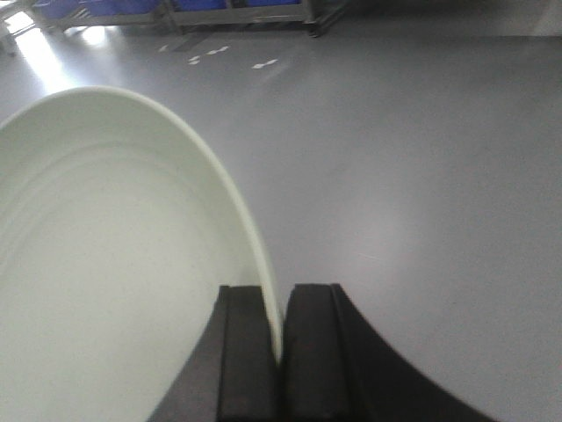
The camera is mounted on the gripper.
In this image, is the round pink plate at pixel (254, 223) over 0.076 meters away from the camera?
I can't spot any round pink plate.

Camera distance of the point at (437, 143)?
Close to 1.6 meters.

